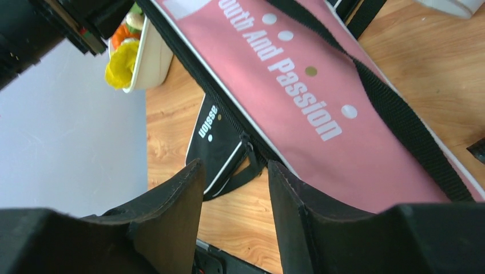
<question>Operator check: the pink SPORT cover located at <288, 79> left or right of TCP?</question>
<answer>right</answer>
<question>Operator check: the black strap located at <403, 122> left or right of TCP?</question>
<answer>right</answer>
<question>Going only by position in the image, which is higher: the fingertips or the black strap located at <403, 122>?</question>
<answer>the black strap located at <403, 122></answer>
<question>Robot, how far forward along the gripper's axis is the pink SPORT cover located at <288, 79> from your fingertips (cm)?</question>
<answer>6.0 cm</answer>
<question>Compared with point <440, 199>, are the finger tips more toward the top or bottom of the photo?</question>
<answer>top</answer>
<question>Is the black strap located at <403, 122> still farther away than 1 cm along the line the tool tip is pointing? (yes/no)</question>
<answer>yes</answer>
